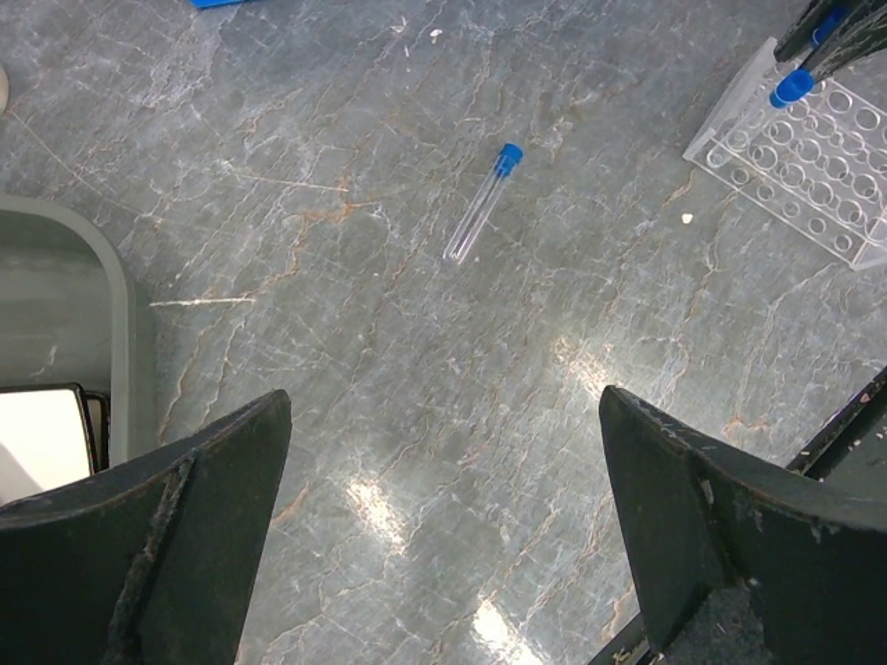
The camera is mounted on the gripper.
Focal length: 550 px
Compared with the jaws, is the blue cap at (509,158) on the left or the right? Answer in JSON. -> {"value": "right"}
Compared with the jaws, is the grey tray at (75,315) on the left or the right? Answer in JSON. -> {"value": "left"}
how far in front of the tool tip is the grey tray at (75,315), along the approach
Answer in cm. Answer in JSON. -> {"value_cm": 13.6}
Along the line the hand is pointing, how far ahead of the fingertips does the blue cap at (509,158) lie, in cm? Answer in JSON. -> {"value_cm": 21.5}
